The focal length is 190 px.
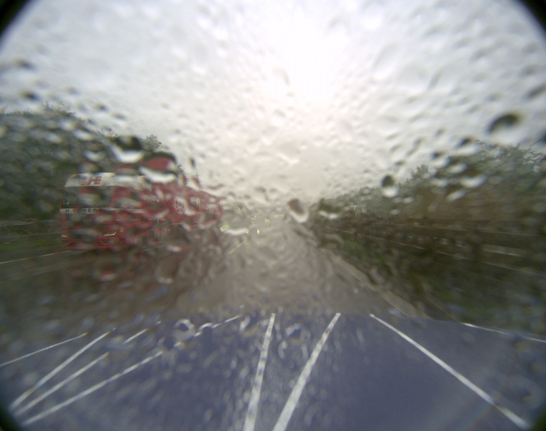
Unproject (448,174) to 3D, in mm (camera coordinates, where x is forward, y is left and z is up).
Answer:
(32483, -29643, 7327)

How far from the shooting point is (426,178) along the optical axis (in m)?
40.5

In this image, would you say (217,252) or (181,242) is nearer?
(217,252)

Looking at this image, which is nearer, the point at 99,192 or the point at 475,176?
the point at 99,192

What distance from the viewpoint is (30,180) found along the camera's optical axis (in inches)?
828

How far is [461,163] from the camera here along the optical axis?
3067 cm

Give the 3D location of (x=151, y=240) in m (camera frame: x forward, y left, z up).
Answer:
(10.30, 6.60, -1.21)

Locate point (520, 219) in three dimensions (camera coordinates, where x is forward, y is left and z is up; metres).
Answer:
(3.16, -4.05, -0.03)

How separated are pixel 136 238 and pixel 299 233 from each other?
11.4 metres

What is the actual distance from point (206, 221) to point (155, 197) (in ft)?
24.3

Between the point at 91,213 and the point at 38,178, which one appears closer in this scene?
the point at 91,213

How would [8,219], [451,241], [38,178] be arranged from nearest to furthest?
[451,241]
[8,219]
[38,178]

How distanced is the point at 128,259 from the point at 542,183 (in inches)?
1497

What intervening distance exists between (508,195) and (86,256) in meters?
14.1

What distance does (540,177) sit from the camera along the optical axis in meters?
23.0

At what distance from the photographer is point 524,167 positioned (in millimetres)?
24473

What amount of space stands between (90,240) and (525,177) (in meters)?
43.6

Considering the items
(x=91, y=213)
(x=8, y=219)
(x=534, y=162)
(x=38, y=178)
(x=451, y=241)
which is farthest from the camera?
(x=534, y=162)

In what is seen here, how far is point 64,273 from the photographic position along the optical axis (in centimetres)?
619

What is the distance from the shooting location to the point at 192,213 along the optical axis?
15.5 metres

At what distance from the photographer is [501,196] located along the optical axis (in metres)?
3.84

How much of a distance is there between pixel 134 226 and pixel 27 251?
7.40 meters

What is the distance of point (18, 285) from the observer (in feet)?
17.1
